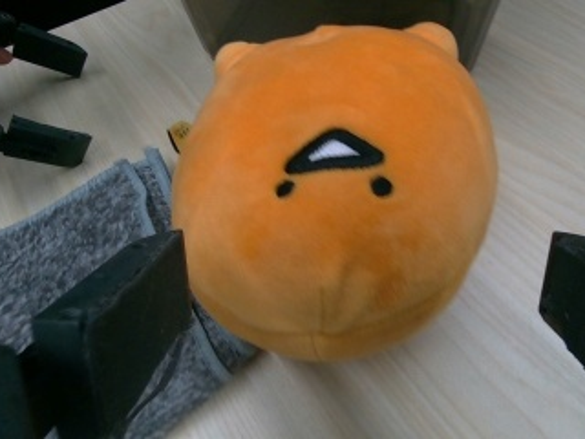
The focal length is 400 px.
depth at the plush at column 335, row 182 - 0.11 m
the spot at pixel column 258, row 242 compared to the spot at pixel column 551, row 348, nearer - the spot at pixel column 258, row 242
real distance the spot at pixel column 148, row 421 to the plush at column 335, row 182 - 0.13 m
camera proximity the spot at pixel column 33, row 75 vs the spot at pixel column 574, row 37 - the spot at pixel column 574, row 37
the spot at pixel column 66, row 169 depth (from camera) - 0.27 m
estimated 3D distance, the spot at pixel column 551, row 348 to the spot at pixel column 574, row 37 - 0.24 m
